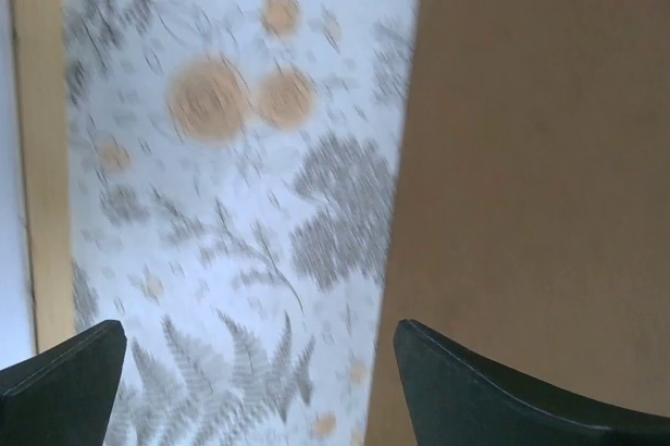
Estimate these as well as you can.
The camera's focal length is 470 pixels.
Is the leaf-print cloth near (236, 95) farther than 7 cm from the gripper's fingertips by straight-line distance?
Yes

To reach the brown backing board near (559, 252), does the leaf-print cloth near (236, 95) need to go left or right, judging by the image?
Right

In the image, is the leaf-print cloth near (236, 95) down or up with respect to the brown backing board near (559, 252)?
Up

